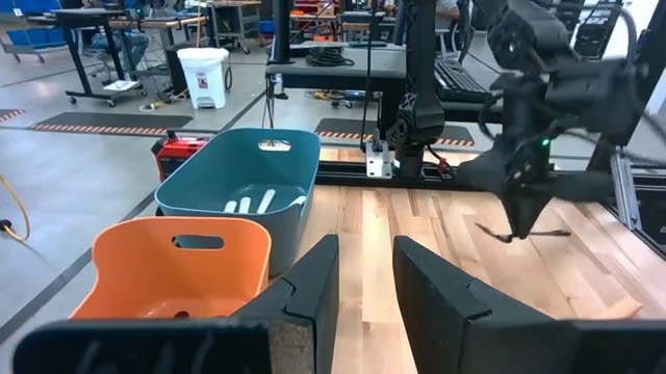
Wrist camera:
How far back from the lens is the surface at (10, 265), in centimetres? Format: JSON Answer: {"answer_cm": 165.0}
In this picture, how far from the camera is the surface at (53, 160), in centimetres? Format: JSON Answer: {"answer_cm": 261.7}
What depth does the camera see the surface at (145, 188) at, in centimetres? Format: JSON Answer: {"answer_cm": 229.9}
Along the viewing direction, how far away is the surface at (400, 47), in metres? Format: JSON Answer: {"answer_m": 1.248}
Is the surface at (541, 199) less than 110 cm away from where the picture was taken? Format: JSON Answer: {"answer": true}
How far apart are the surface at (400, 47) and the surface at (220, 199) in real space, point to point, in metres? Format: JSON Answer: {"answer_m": 0.962}
